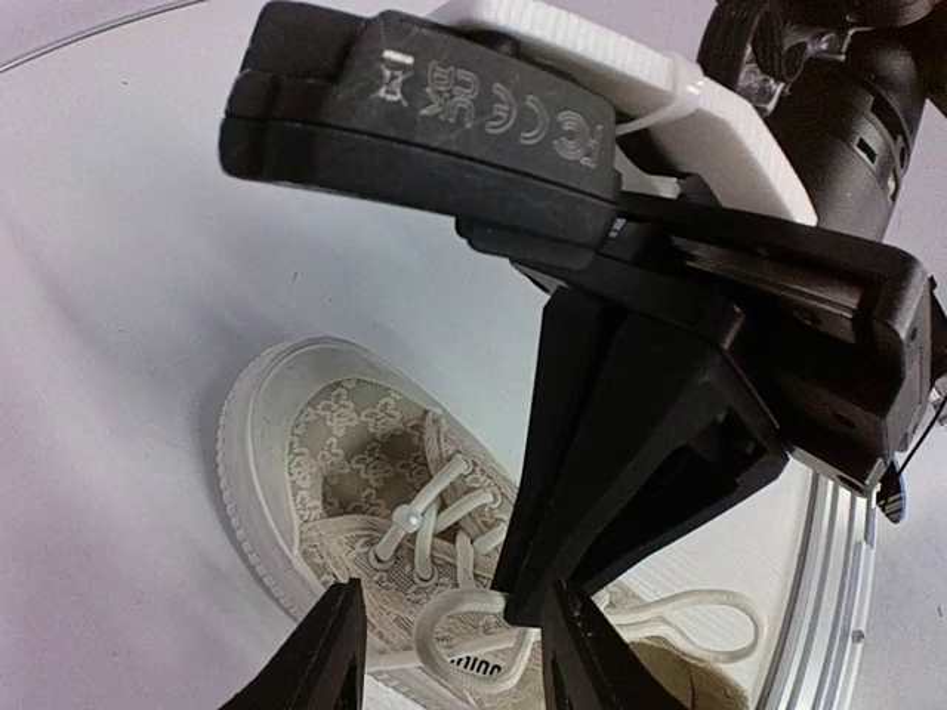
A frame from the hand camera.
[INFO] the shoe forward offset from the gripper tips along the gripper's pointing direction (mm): 79
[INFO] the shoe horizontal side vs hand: left
